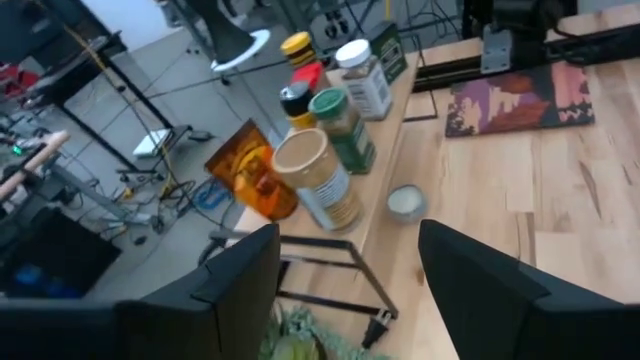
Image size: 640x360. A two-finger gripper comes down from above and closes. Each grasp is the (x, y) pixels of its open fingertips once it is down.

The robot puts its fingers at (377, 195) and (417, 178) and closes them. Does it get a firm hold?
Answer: No

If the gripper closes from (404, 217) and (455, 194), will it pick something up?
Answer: No

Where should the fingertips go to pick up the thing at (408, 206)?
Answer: [[385, 217], [432, 199]]

